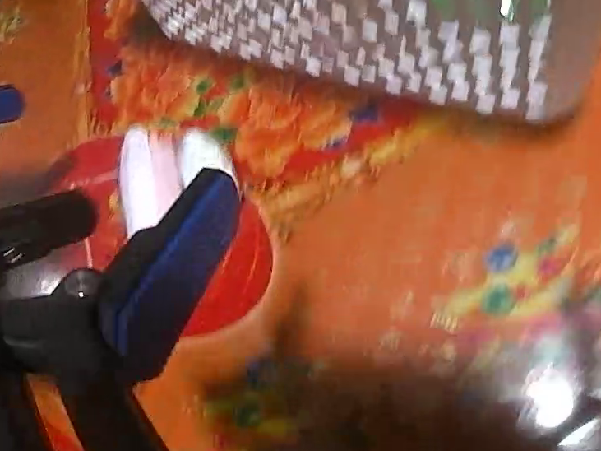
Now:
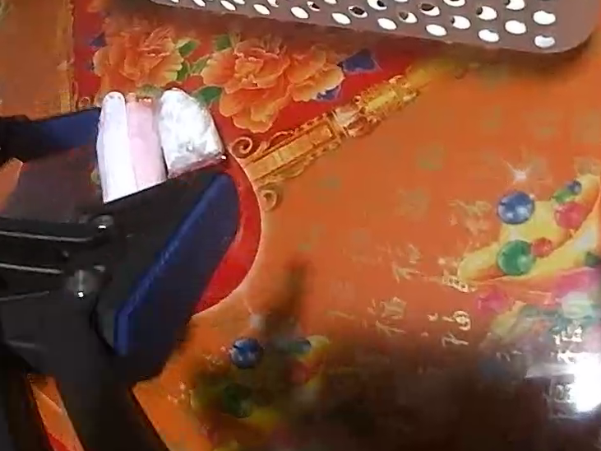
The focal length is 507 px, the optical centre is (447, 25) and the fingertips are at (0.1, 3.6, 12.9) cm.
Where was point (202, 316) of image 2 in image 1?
[215, 337]
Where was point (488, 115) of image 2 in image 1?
[481, 174]
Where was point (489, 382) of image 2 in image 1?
[468, 407]
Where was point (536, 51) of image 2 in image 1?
[527, 121]
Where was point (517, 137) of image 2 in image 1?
[506, 195]
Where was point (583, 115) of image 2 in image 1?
[566, 178]
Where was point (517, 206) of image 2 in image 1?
[502, 257]
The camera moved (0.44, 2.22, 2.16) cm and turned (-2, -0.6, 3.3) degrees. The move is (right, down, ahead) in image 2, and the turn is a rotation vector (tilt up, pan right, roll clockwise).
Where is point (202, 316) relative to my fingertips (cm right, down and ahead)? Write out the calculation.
In image 1: (215, 337)
Lens distortion: noticeable, but triangulation still works here
Without the rotation = (215, 337) rotated by (2, 0.6, -3.3) degrees = (243, 324)
Disparity in x = 243 - 202 = 41 px
Pixels from centre = 243 - 447 = -204 px
Depth = (focal length · move right - pixels from centre · move ahead) / disparity = (507 · 0.44 - (-204) · 2.16) / 41 = (223.08 - (-440.64)) / 41 = 663.72 / 41 = 16.2 cm
Right of the camera ≈ -9.9 cm
Down from the camera ≈ 11.7 cm
From the fingertips = (right, down, depth) - fingertips = (-9.9, 11.7, 16.2) - (0.1, 3.6, 12.9) = (-10.0, 8.1, 3.3) cm
Between the fingers? no
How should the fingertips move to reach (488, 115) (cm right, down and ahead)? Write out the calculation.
In image 1: (481, 174)
Lens distortion: too large to triangulate
Estimated depth ≈ 21.1 cm
Right of the camera = (x - centre x) · depth / focal length = (488 - 447) · 21.1 / 507 = 1.7 cm
Down from the camera = (y - centre y) · depth / focal length = (115 - 25) · 21.1 / 507 = 3.7 cm
From the fingertips = (right, down, depth) - fingertips = (1.7, 3.7, 21.1) - (0.1, 3.6, 12.9) = (1.6, 0.1, 8.2) cm
Between the fingers? no
